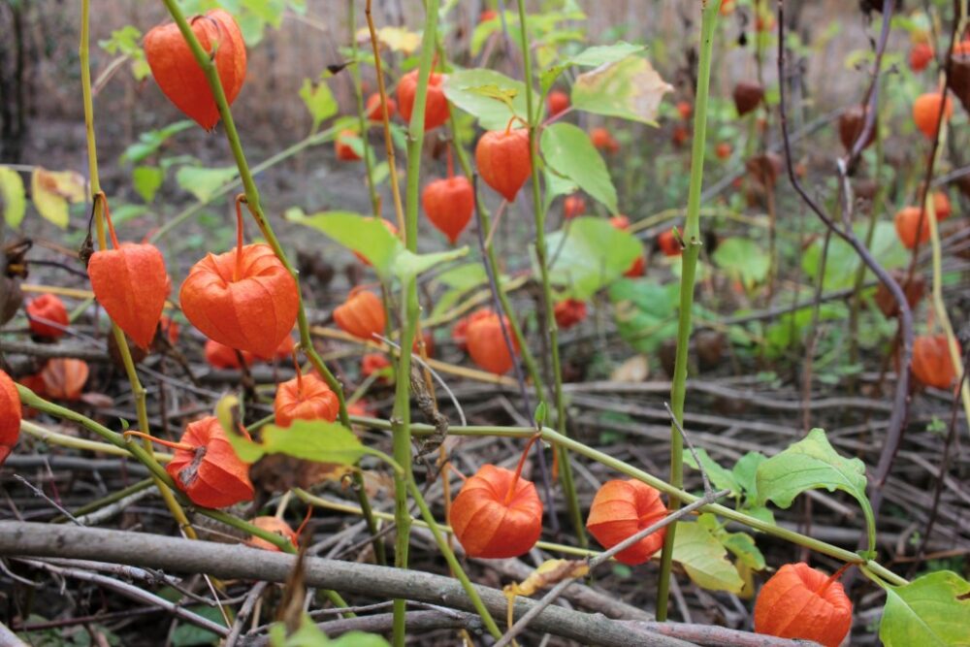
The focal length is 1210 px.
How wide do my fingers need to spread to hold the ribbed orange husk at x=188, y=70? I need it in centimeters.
Roughly 4.5 centimeters
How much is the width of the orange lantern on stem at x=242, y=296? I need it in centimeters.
Roughly 5.0 centimeters
